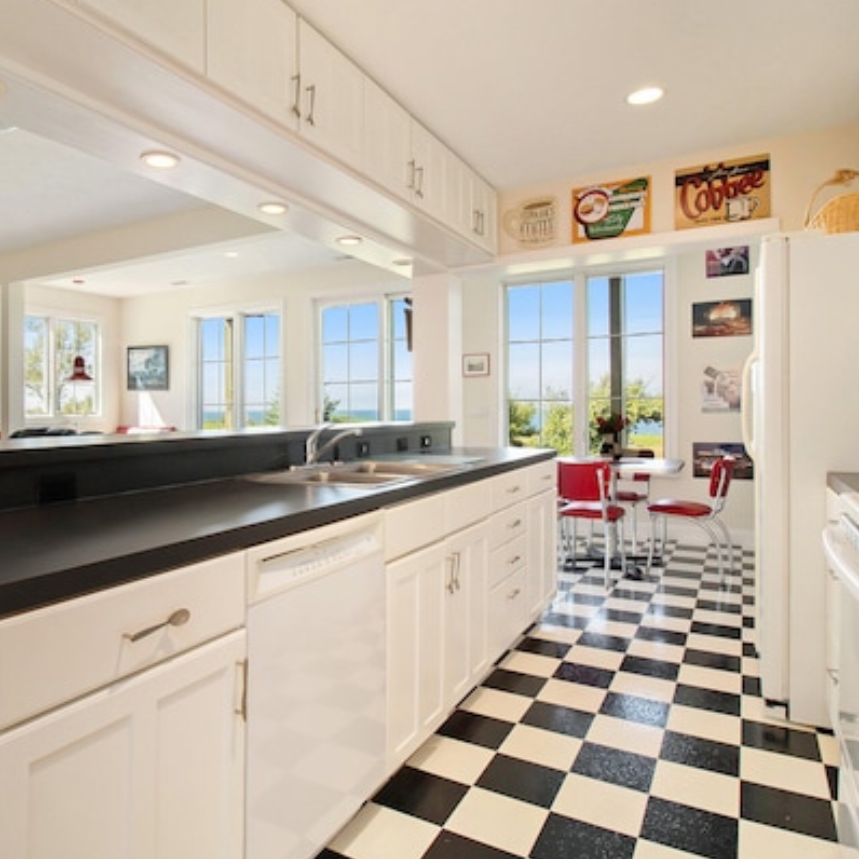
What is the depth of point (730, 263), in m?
5.023
